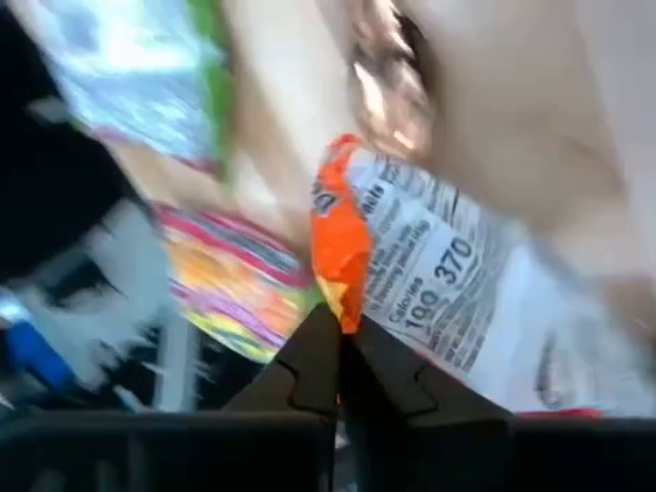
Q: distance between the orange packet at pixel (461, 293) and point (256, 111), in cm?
Roughly 17.2 cm.
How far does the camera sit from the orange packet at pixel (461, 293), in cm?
Somewhere near 11.3 cm.
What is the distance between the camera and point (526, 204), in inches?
I'd say 7.8 in.
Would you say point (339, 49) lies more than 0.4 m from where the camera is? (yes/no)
no
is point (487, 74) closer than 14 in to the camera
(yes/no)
yes
